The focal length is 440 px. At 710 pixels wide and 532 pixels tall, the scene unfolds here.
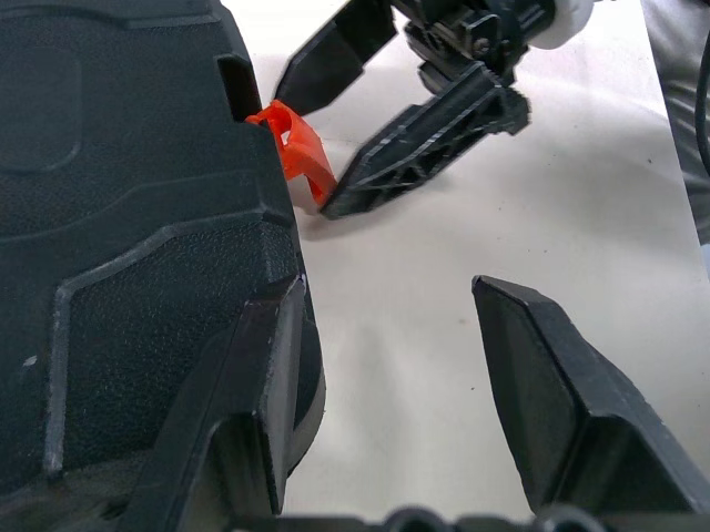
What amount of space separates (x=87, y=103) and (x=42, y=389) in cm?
9.2

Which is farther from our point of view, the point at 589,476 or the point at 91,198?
the point at 91,198

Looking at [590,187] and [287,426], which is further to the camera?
[590,187]

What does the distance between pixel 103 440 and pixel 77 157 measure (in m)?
0.081

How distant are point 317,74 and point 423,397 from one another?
0.481 feet

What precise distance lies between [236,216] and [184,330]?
0.034m

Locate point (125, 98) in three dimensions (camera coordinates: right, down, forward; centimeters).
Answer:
(-7.1, -5.3, 13.7)

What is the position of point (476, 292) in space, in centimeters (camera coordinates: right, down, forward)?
(3.0, 0.6, 10.6)

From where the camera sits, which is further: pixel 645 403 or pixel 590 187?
pixel 590 187

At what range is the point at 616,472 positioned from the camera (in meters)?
0.062

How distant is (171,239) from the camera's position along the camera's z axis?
108 millimetres

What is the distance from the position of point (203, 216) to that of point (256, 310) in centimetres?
3.7

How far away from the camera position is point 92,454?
7.9 cm

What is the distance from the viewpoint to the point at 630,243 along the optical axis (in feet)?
0.669

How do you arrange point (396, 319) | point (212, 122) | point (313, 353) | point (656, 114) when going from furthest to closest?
1. point (656, 114)
2. point (396, 319)
3. point (212, 122)
4. point (313, 353)

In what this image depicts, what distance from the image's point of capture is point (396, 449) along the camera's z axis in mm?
142

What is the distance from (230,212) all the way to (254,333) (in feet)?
0.149

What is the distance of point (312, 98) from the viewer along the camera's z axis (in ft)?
0.676

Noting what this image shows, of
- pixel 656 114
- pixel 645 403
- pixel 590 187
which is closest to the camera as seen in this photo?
pixel 645 403

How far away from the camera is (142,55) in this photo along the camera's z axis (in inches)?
5.86

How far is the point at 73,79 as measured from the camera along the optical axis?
139 millimetres

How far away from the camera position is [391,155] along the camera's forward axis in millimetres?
150

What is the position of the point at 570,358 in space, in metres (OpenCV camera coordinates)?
(0.034, 0.014, 0.067)
